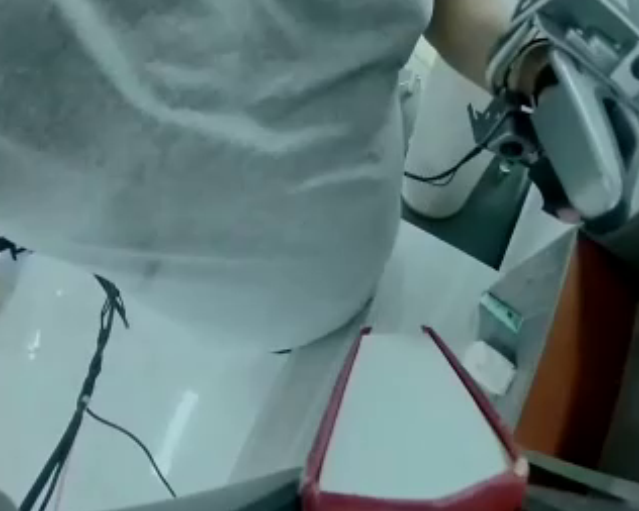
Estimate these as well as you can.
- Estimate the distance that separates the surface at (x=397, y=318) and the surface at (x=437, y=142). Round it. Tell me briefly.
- Best guess: 55 cm.
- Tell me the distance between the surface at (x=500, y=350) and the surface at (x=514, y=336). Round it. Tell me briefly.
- My estimate is 5 cm.
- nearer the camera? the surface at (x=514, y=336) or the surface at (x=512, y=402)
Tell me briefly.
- The surface at (x=512, y=402) is nearer the lens.
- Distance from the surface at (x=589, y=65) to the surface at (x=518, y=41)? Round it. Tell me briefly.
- Around 4 cm.
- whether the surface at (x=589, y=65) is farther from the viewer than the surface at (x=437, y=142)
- nope
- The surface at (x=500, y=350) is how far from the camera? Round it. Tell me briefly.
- I'd say 56 cm.
